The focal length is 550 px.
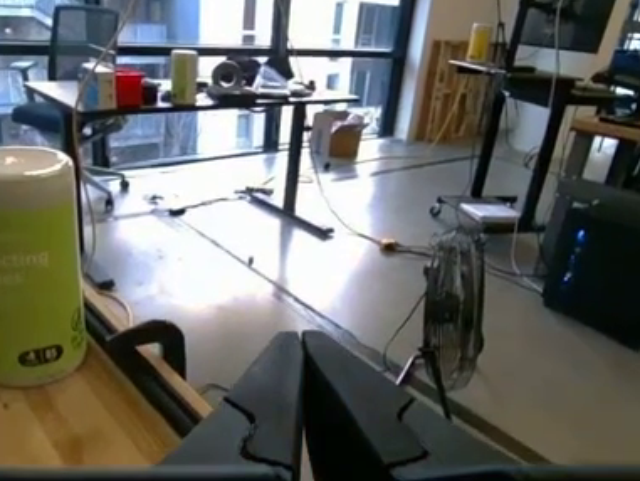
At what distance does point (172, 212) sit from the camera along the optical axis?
3247 millimetres

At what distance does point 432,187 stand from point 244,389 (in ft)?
14.404

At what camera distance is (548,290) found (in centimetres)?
276.9

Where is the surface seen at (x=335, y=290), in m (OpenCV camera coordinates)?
(0.063, 0.234, 2.589)

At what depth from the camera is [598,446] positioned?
6.035ft

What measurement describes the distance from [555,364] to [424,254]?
3.346 ft

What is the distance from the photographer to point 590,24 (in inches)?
118.91

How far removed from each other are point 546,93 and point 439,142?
272.6cm

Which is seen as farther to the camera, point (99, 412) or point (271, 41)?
point (271, 41)

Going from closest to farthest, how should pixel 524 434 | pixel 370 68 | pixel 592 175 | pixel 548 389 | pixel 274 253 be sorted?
pixel 524 434 < pixel 548 389 < pixel 274 253 < pixel 592 175 < pixel 370 68

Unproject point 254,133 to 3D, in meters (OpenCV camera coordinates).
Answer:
(-0.557, -0.887, 4.542)

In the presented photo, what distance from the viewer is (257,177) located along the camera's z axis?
401.3 cm

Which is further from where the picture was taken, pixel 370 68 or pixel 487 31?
pixel 370 68

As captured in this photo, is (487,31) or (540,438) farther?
(487,31)

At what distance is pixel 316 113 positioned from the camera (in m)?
4.528

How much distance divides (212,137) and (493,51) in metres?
2.080

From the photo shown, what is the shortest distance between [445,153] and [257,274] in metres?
3.375

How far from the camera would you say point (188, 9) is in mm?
3677

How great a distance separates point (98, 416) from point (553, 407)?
1880 millimetres

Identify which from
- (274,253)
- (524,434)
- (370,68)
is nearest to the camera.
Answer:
(524,434)

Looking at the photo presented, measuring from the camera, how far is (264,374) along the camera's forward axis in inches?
3.23

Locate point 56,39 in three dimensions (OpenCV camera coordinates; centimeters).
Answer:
(-138.5, -105.6, 273.6)

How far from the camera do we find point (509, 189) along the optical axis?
396.4cm
